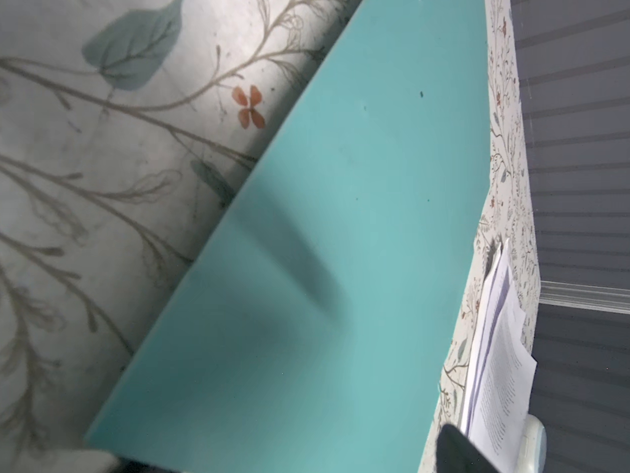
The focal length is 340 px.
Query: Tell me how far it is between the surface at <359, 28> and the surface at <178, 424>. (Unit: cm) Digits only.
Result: 14.8
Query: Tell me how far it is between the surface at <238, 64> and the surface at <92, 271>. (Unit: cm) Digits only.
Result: 7.2
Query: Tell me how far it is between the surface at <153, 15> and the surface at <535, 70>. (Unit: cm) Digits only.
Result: 56.8
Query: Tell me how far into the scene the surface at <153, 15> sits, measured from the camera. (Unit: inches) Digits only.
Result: 3.5
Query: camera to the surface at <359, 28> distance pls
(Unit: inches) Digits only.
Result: 5.6
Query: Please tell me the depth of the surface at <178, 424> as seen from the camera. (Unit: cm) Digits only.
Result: 8.7
